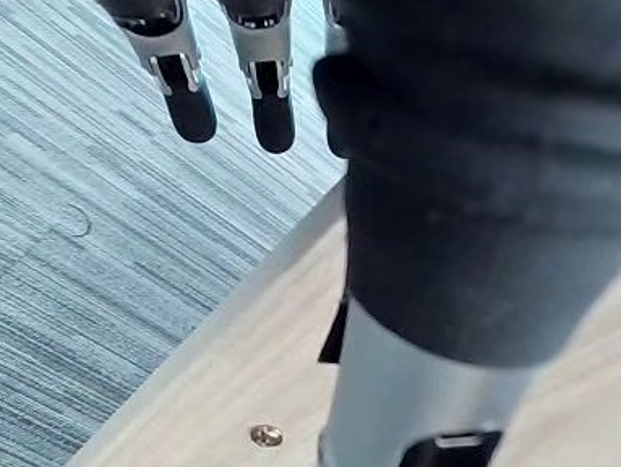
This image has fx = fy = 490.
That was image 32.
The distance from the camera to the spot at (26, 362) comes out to 70.9cm.
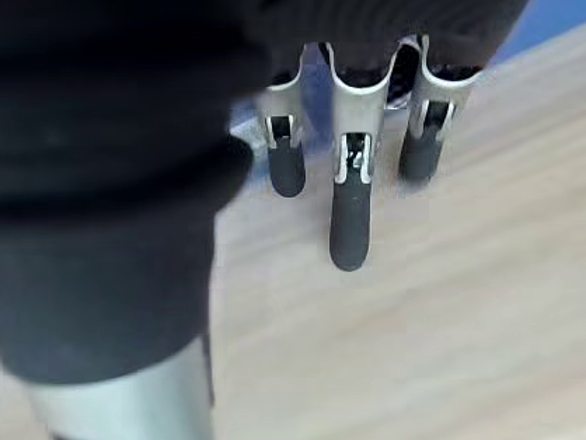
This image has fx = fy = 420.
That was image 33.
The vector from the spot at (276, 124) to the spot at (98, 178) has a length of 9.8cm.
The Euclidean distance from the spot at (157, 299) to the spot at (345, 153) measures 8.3cm.
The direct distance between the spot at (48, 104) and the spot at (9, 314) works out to 2.2cm.
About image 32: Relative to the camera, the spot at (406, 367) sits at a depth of 6.2cm.
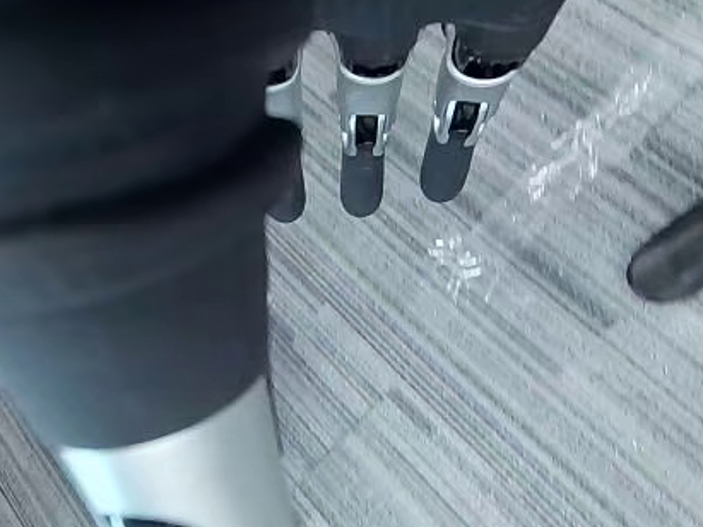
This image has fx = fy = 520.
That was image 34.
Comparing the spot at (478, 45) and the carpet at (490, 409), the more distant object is the carpet at (490, 409).
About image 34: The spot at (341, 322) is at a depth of 60.9cm.
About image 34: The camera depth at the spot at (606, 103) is 55.2cm.
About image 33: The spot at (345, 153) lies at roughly 12.1cm from the camera.
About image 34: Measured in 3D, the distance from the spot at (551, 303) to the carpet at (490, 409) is 12.4cm.
